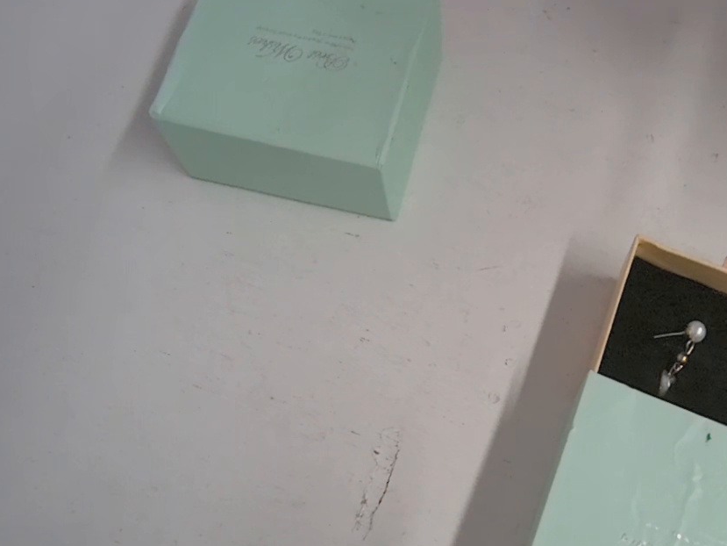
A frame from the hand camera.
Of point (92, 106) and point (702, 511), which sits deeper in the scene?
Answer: Of point (92, 106) and point (702, 511), the more remote from the camera is point (92, 106).
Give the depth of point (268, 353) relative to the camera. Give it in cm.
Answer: The distance from the camera to point (268, 353) is 24.5cm.
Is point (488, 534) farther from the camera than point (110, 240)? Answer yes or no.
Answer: No
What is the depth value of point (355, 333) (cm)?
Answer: The distance from the camera to point (355, 333) is 24.4cm.
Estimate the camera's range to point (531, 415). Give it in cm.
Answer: The camera is separated from point (531, 415) by 22.1cm.
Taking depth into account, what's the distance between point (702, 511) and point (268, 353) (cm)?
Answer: The actual distance between point (702, 511) and point (268, 353) is close to 16.9cm.
